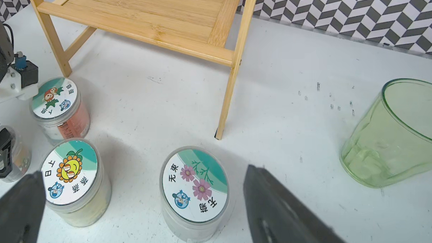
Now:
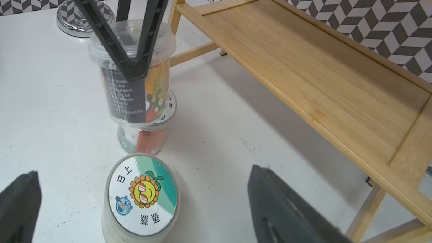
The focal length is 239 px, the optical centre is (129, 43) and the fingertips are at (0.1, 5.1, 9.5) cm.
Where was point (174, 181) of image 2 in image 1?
[91, 145]
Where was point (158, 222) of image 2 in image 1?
[87, 182]
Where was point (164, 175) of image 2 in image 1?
[82, 146]
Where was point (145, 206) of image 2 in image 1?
[73, 178]
